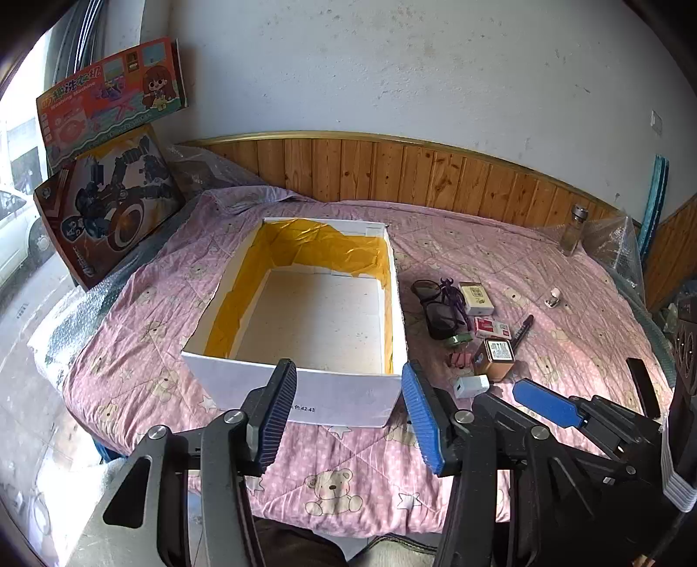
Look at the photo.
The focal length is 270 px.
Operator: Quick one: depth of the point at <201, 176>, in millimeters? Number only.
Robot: 719
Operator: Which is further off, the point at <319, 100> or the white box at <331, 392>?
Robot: point at <319, 100>
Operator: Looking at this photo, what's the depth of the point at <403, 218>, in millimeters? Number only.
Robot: 753
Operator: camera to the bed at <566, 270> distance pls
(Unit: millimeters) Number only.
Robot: 618
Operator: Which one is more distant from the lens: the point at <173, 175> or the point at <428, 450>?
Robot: point at <173, 175>
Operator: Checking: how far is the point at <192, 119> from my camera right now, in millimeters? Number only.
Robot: 660
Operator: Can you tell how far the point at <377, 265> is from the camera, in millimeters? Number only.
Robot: 504
